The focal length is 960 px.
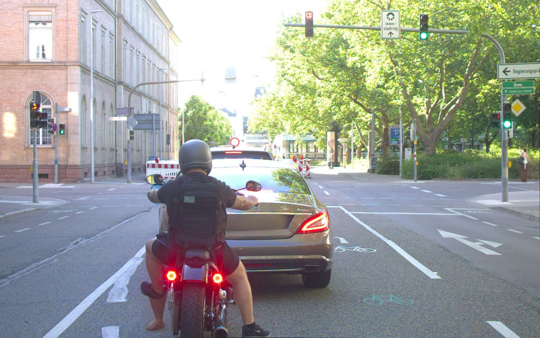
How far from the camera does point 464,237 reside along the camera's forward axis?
58.3ft

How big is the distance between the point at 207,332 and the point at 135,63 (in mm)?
57710

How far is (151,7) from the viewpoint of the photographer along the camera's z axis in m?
71.4

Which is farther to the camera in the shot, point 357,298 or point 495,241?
point 495,241

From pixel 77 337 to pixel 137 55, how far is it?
57.4 metres

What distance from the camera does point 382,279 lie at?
11671mm

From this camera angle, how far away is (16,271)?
12.9 m

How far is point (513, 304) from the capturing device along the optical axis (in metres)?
10.0

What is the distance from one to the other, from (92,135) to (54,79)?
394cm

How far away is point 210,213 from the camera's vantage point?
704 cm

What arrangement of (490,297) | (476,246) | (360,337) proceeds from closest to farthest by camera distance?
1. (360,337)
2. (490,297)
3. (476,246)

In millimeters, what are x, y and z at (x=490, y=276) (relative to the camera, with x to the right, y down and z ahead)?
(2797, 1385, 12130)

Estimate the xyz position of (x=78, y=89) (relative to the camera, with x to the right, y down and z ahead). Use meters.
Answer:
(-9.52, -3.78, 48.27)

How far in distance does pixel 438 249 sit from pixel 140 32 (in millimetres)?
52584

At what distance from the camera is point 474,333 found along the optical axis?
8.28 m

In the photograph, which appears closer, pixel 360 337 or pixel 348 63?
pixel 360 337

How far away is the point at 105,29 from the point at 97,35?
2.64 meters

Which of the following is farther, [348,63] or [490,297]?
[348,63]

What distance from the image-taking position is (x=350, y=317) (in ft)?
29.4

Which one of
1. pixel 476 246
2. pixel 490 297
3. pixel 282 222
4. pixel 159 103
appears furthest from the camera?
pixel 159 103

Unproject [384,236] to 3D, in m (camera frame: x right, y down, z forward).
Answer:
(2.14, 1.29, 17.68)

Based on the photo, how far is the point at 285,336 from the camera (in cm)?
804

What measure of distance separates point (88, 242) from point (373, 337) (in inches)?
384
